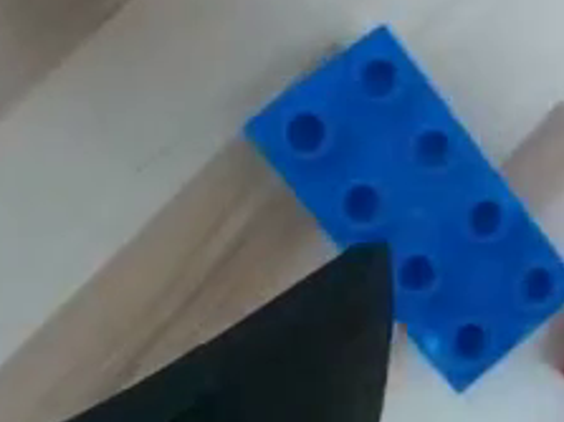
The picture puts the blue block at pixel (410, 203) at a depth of 14.8 centimeters.
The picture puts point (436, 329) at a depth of 15.0 centimeters.
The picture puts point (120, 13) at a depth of 16.5 centimeters.
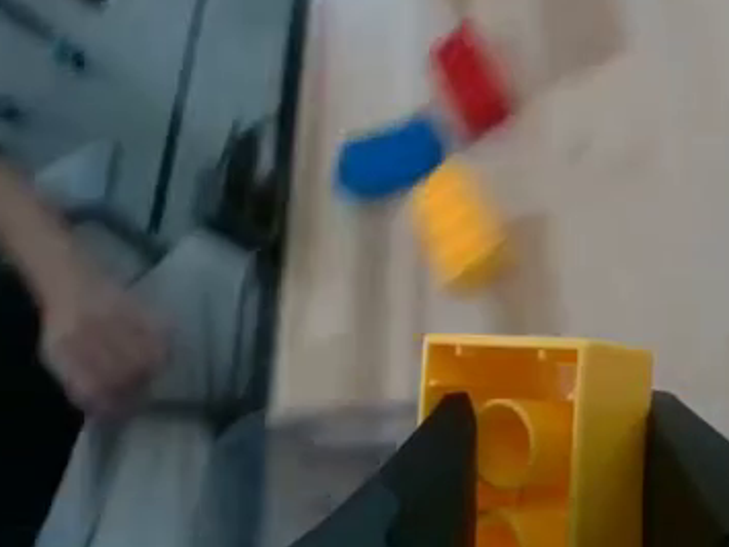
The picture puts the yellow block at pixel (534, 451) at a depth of 8.5 centimeters.
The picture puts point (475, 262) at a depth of 30.8 centimeters.
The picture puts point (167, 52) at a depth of 258.3 centimeters.
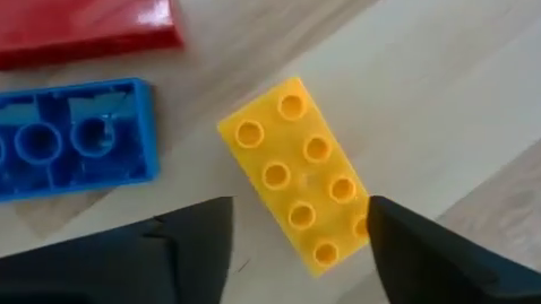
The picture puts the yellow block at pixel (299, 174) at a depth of 13.1 centimeters.
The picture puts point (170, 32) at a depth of 11.5 centimeters.
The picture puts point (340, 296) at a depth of 16.5 centimeters.
